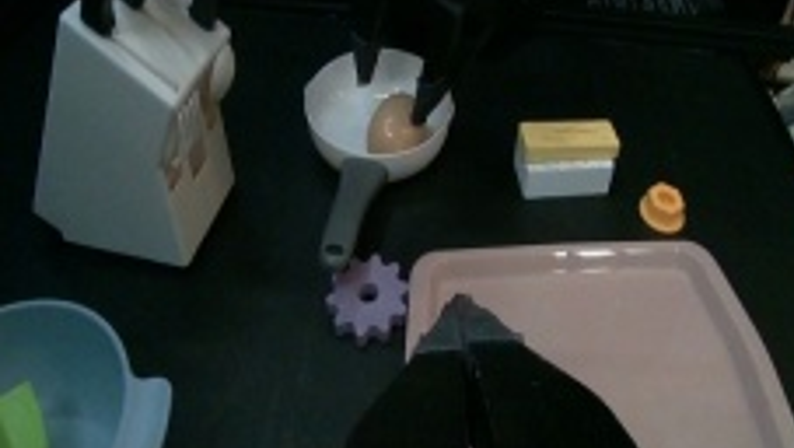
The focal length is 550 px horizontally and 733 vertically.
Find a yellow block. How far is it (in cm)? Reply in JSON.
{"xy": [568, 148], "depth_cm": 40.1}
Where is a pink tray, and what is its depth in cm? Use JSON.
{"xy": [645, 372], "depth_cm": 32.8}
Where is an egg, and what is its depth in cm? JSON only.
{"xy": [407, 120], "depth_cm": 40.1}
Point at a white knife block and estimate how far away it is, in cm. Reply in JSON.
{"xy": [127, 110], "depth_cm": 29.7}
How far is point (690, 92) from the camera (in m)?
0.504
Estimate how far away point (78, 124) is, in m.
0.308
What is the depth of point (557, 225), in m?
0.400
